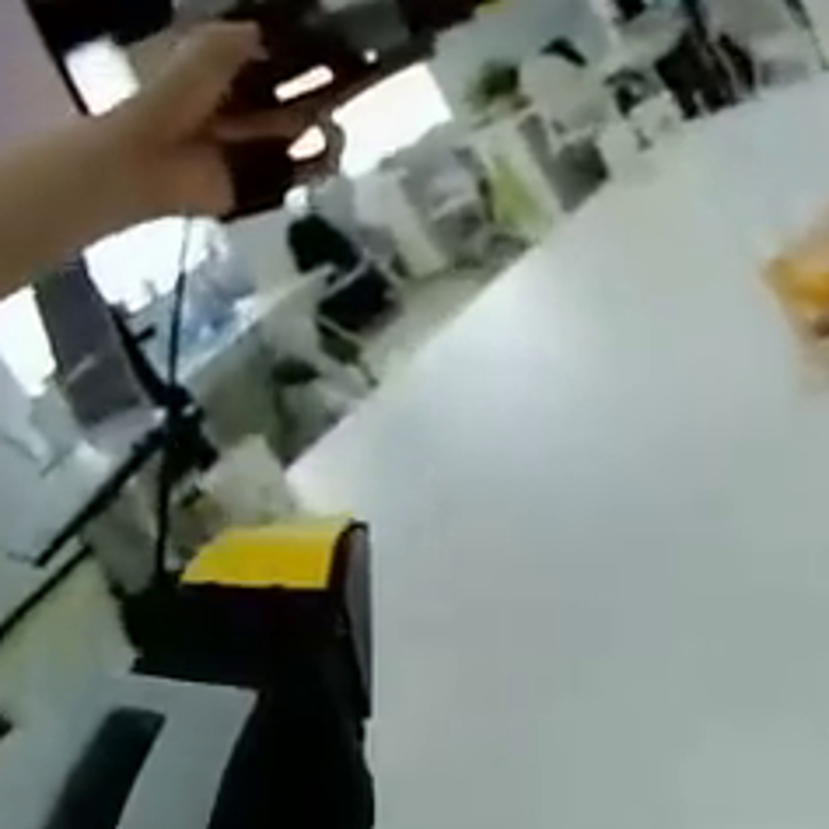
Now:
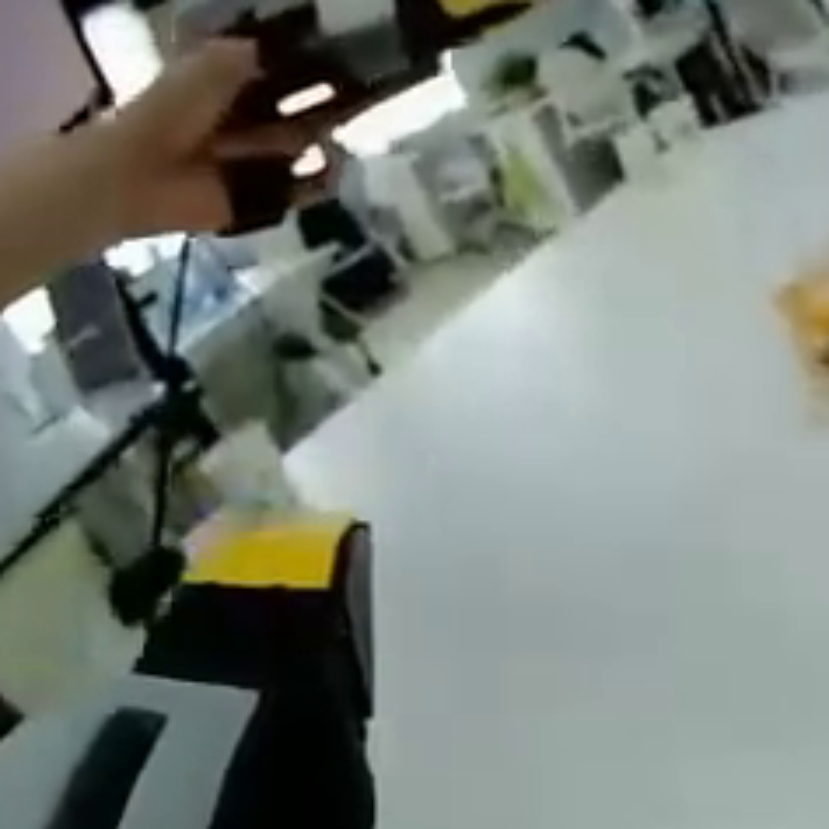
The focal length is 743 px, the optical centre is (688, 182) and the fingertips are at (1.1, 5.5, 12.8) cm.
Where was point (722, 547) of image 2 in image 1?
[720, 519]
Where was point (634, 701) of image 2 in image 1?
[639, 683]
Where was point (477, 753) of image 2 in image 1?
[484, 750]
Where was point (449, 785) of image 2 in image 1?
[457, 784]
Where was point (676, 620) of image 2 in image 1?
[678, 597]
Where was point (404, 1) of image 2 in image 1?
out of view
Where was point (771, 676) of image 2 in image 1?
[773, 646]
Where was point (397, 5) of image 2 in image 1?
out of view
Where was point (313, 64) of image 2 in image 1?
[313, 42]
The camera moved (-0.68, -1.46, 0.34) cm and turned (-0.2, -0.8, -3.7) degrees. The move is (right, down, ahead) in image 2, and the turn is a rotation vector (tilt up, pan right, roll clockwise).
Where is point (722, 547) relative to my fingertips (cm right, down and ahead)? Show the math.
Same point in image 1: (720, 519)
Lens distortion: too large to triangulate
Estimated depth: about 33.3 cm
Right of the camera: about 1.6 cm
Down from the camera: about 17.9 cm
Offset = (right, down, depth) - fingertips = (1.6, 17.9, 33.3) - (1.1, 5.5, 12.8) = (0.5, 12.4, 20.5) cm
Between the fingers? no
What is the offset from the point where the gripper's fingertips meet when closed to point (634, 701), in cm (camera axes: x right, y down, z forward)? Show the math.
Same point in image 1: (639, 683)
Lens distortion: too large to triangulate
Estimated depth: about 25.5 cm
Right of the camera: about -2.3 cm
Down from the camera: about 21.7 cm
Offset = (right, down, depth) - fingertips = (-2.3, 21.7, 25.5) - (1.1, 5.5, 12.8) = (-3.4, 16.2, 12.7) cm
Between the fingers? no
